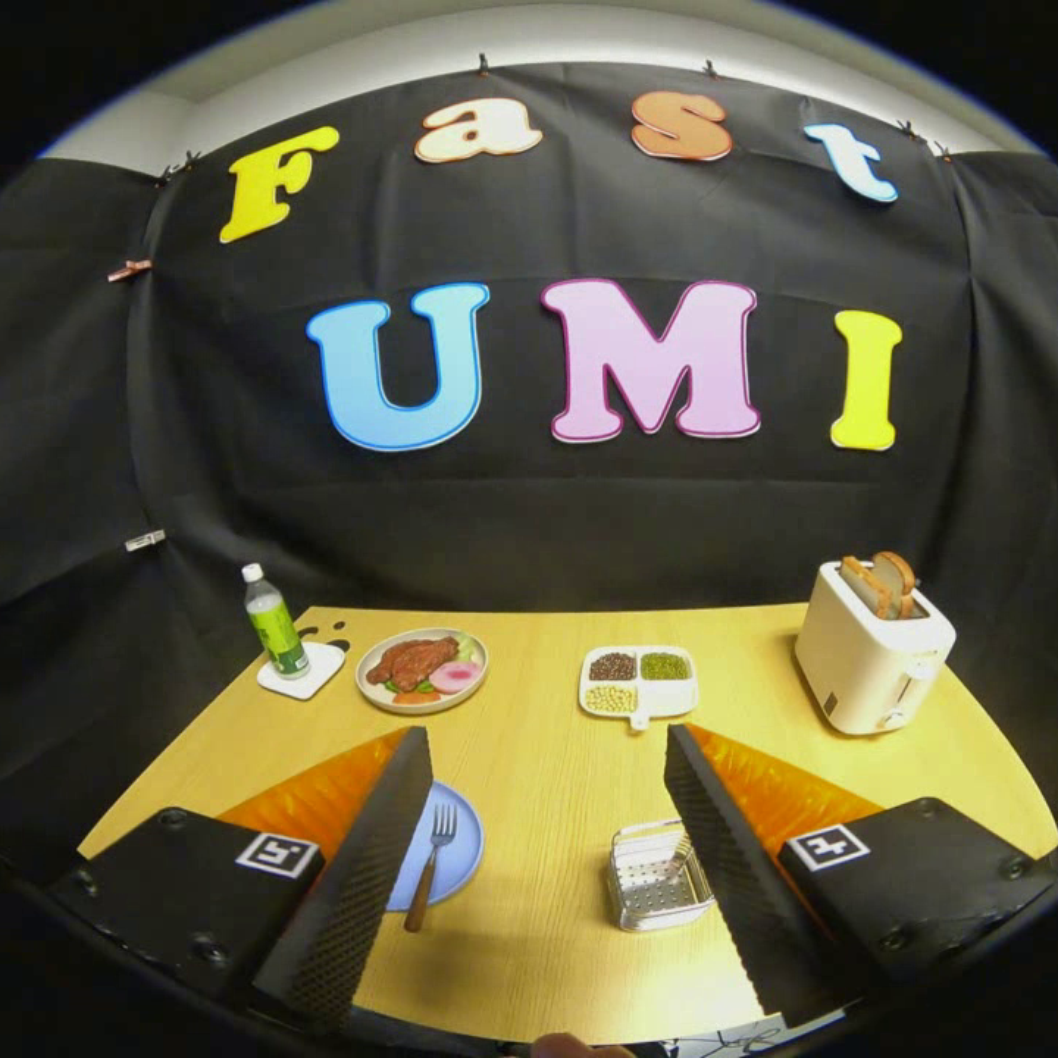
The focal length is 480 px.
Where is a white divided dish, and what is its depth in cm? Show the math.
Location: (666, 695)
Edge pixels: (579, 688), (697, 688)
Apparent size = 697 - 579 = 118 px
Real size ≈ 15.6 cm
Distance = focal length * real size / apparent size = 480 * 15.6 / 118 = 63.5 cm
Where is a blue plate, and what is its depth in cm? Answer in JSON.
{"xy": [457, 861], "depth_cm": 35.0}
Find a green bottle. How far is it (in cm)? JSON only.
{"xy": [268, 612], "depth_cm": 62.7}
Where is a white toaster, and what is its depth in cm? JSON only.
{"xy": [869, 659], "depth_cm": 41.6}
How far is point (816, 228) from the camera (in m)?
0.533
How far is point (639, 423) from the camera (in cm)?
71.0
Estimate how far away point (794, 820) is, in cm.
8.0
